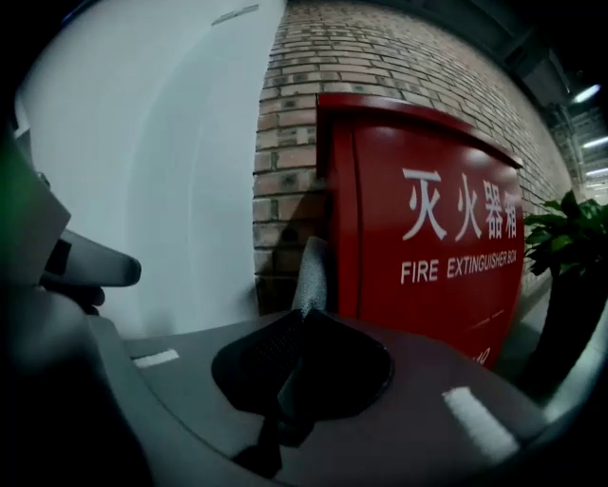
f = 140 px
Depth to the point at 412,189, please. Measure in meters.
0.099 metres

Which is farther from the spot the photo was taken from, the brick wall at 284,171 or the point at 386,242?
the brick wall at 284,171

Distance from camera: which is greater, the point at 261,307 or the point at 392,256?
the point at 261,307

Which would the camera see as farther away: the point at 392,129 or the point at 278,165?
the point at 278,165

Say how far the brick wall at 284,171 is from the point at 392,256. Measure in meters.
0.290 metres

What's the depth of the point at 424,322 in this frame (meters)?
0.102 metres

